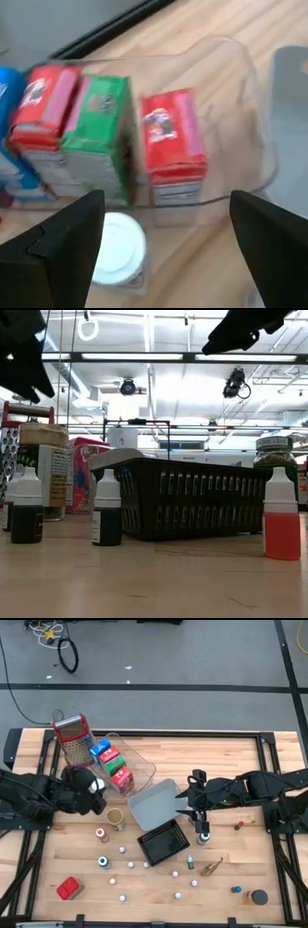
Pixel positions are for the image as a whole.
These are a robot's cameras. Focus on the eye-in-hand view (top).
Gripper needs to face the cartons @ <103, 137>. What's the shift across and up/down?
Left by 3.9cm; up by 0.1cm.
Quick one: fingertip distance to the white-capped jar @ <115, 250>?
8.2cm.
Robot, how far forward along the gripper's pointing direction is the cartons @ <103, 137> from your fingertips?
9.2cm.
